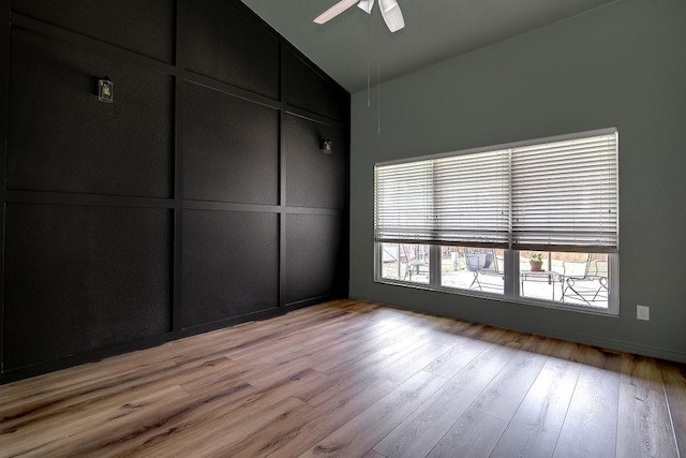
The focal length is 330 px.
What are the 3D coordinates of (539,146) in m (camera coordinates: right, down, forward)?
(2.05, -0.86, 3.47)

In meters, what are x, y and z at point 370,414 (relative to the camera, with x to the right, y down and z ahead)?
(0.16, 1.12, 2.01)

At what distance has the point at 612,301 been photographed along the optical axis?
3129 mm

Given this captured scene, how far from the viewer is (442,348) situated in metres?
3.10

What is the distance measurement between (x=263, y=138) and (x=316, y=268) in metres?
1.88

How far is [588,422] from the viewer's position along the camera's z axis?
6.36 feet

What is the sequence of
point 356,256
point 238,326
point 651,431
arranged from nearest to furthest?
point 651,431 → point 238,326 → point 356,256

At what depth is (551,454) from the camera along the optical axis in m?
1.67

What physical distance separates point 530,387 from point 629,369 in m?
1.00

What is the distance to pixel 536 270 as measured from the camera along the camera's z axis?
3582 mm

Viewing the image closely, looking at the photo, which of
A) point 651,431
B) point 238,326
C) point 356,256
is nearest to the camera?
point 651,431

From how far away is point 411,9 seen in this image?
3.45 metres

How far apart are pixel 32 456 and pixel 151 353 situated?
133 cm

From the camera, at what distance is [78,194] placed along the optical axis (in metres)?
2.71

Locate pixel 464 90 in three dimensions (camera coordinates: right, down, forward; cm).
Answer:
(144, -164, 396)

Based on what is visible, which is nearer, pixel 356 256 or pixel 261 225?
pixel 261 225

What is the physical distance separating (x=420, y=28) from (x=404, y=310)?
11.1 feet

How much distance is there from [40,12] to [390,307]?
4.52m

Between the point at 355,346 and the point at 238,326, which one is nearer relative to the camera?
the point at 355,346

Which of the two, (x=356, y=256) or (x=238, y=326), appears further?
(x=356, y=256)

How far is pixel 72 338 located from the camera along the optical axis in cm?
269

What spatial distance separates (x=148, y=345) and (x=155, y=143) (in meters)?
1.89

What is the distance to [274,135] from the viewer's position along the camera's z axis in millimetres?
4141
